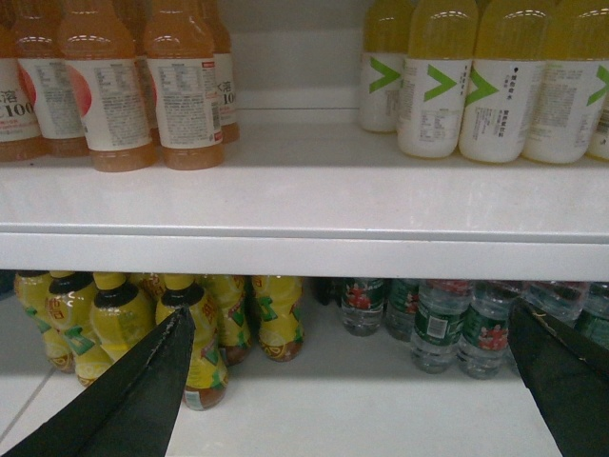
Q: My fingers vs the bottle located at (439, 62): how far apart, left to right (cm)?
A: Right by 11.6 cm
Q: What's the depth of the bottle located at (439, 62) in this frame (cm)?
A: 36.4 cm
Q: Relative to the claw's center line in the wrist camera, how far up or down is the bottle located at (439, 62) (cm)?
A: Up by 3.0 cm
